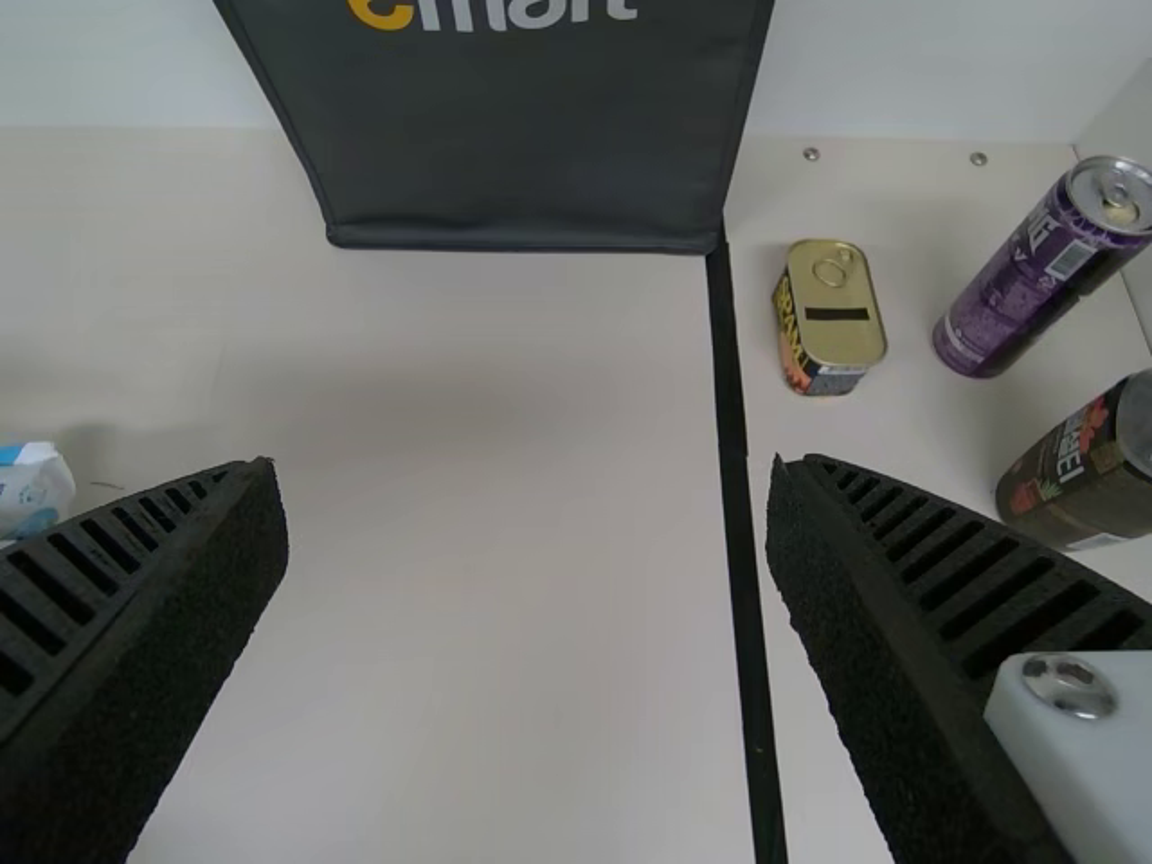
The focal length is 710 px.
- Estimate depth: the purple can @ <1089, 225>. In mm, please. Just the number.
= 369
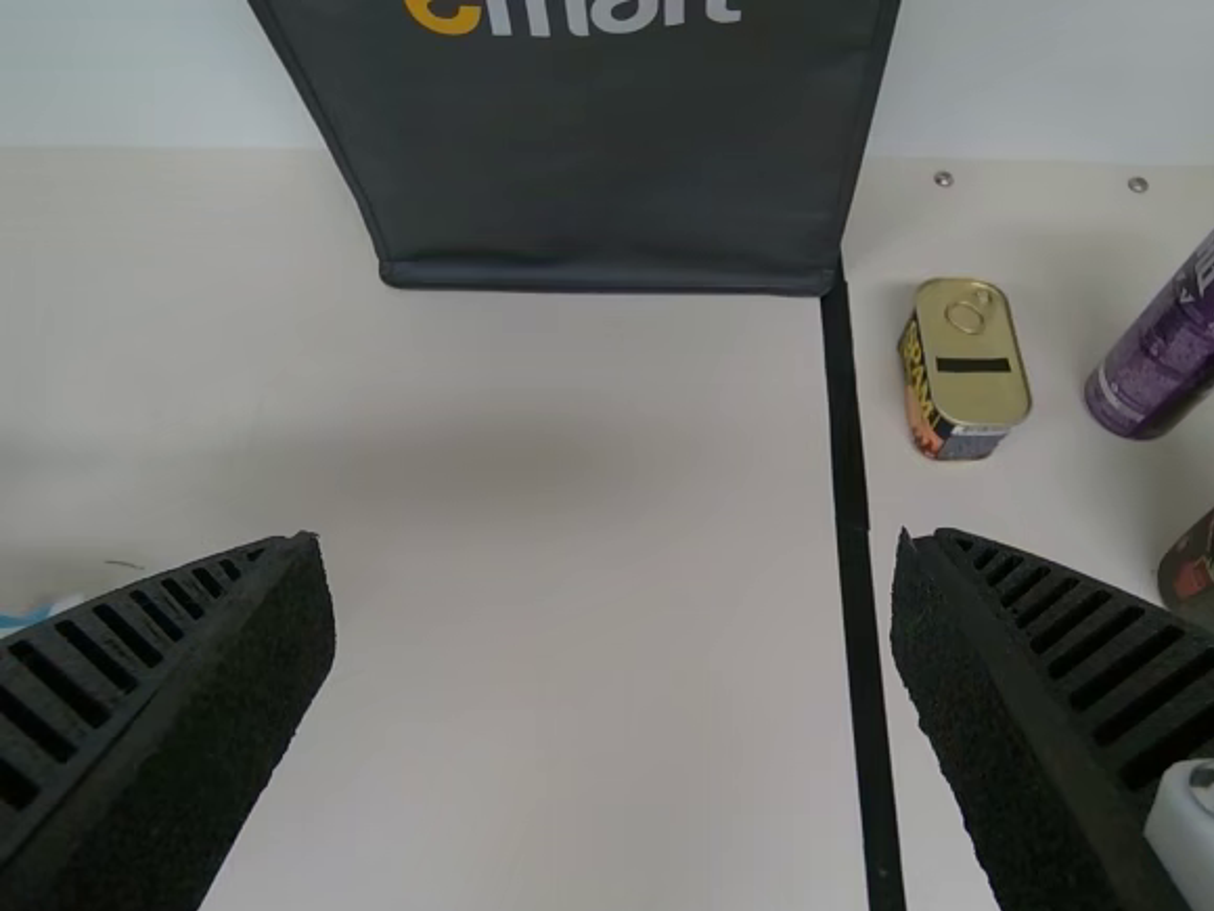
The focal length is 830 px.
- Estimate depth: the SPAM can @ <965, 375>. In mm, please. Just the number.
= 461
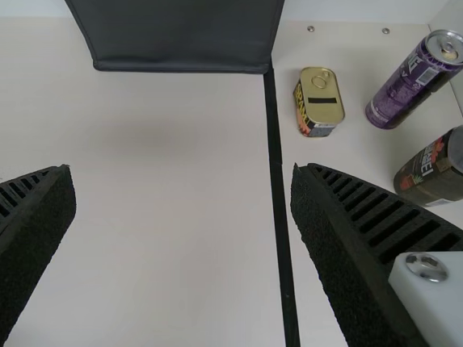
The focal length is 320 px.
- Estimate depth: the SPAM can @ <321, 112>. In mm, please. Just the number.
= 455
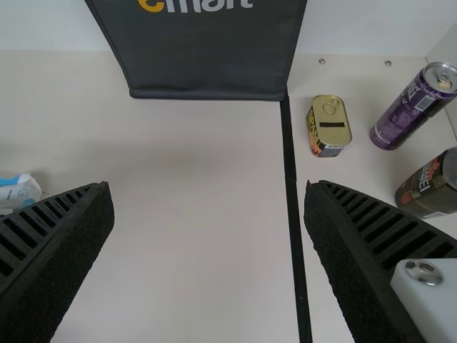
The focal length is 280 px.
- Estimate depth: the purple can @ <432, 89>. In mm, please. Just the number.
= 369
